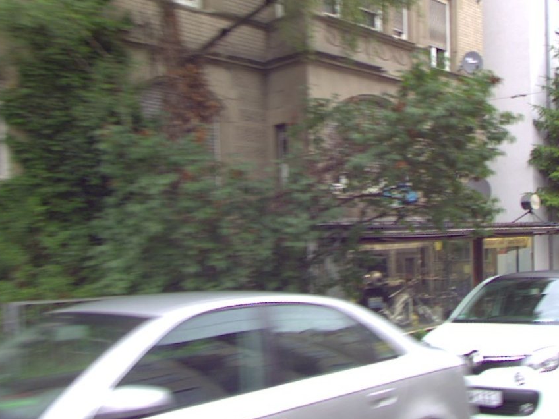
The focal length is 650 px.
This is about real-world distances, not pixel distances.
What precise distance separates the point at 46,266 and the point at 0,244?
88 cm

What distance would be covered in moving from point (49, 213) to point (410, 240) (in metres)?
6.85

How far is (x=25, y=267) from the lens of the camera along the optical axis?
8.07 meters

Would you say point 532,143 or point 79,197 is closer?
point 79,197

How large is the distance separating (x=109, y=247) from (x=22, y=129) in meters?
2.45

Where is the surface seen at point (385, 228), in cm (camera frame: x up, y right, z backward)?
(-35, 196, -1221)

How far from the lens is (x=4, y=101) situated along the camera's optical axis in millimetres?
9603

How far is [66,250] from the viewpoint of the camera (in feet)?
31.8

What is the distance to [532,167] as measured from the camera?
2103 cm

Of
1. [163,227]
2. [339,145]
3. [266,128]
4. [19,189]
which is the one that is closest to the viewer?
[163,227]

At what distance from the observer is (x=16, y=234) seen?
8490mm

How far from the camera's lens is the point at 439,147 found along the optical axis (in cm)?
794

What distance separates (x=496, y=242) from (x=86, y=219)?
11.0 metres

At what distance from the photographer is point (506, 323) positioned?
246 inches

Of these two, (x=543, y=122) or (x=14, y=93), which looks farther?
(x=543, y=122)

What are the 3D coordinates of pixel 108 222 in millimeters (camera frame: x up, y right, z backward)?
(-182, -2474, -9392)

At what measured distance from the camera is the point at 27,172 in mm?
9609

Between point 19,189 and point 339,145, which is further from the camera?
point 19,189

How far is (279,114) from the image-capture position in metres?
13.0

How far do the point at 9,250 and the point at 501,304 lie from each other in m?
6.12

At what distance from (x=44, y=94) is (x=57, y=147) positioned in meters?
0.80

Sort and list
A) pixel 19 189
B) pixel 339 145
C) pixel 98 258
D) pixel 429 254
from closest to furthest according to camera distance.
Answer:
pixel 98 258 → pixel 339 145 → pixel 19 189 → pixel 429 254

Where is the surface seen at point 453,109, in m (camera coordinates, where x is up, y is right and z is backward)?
(1.12, 2.03, -7.80)
